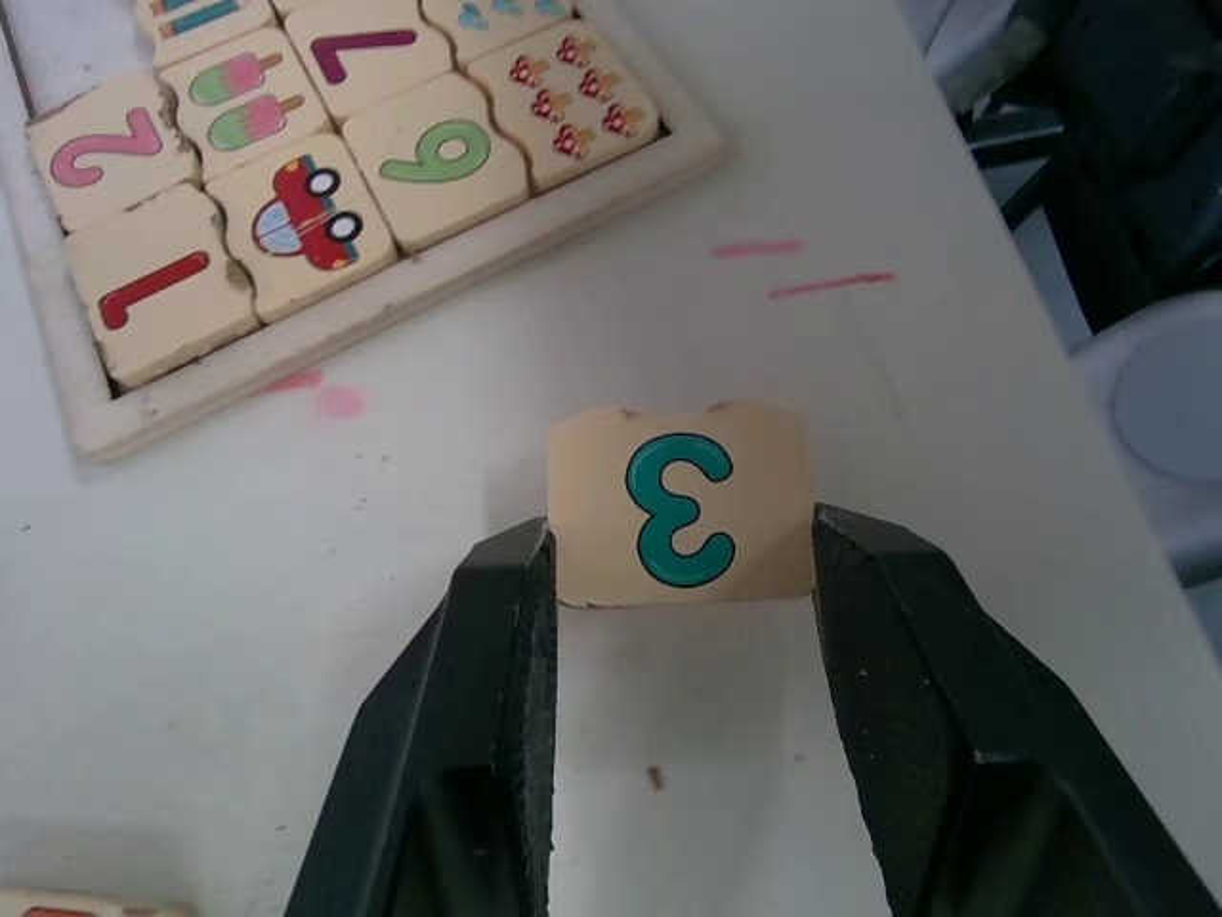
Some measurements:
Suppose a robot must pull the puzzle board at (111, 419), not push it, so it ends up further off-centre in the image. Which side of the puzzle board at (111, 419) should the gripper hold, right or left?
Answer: Left.
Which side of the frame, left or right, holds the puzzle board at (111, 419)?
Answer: Left.
